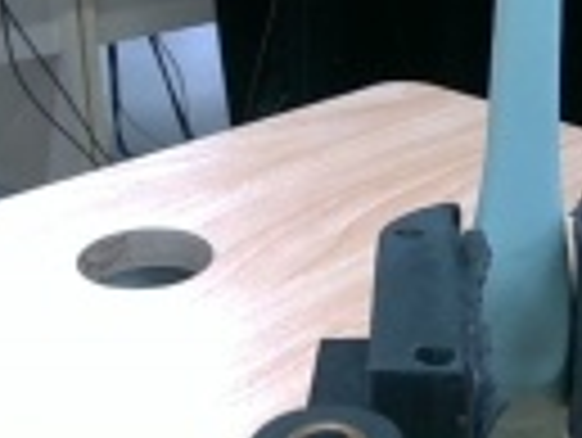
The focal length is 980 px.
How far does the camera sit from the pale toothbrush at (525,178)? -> 3.8 inches.
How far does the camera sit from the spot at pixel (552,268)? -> 3.8 inches.
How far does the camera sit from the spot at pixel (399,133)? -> 19.5 inches.
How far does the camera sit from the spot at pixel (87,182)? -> 17.4 inches.
